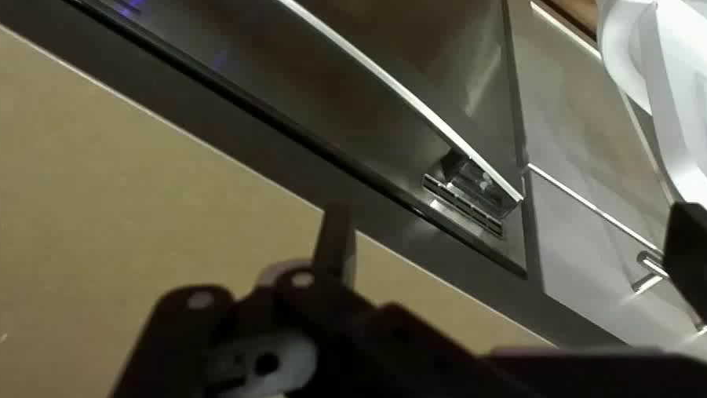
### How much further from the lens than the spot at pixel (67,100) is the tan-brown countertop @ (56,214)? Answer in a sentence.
That's about 44 mm.

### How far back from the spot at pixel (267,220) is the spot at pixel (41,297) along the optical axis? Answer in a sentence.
I'd say 59 mm.

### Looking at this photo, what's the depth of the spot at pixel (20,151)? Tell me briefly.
Looks like 306 mm.

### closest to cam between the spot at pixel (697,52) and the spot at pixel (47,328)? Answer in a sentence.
The nearer one is the spot at pixel (47,328).

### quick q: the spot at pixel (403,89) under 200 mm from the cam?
No.

